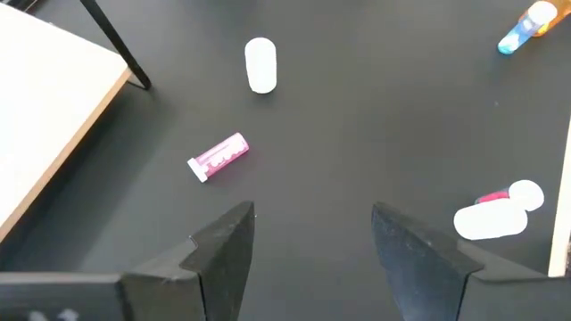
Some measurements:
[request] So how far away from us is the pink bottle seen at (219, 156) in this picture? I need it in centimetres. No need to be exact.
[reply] The pink bottle seen at (219, 156) sits about 31 centimetres away.
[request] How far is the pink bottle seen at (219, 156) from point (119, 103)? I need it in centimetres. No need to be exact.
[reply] About 15 centimetres, straight-line.
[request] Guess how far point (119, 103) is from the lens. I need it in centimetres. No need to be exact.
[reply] I'd say 34 centimetres.
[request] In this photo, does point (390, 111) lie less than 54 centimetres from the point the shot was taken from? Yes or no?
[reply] yes
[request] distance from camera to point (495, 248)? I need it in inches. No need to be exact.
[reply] It's about 12 inches away.
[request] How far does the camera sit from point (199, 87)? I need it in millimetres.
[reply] Its depth is about 351 millimetres.
